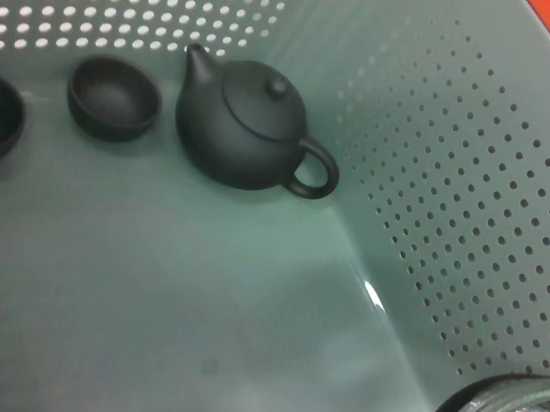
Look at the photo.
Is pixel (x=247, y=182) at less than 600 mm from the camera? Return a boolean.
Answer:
true
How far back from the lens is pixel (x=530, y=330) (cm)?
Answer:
27.9 cm or so.
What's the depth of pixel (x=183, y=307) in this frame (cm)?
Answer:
It's about 28.8 cm away.
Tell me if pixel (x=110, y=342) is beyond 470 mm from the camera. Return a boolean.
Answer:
false
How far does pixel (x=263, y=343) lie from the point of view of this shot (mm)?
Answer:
Its depth is about 299 mm.
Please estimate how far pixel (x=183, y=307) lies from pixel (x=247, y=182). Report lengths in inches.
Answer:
About 3.2 in.
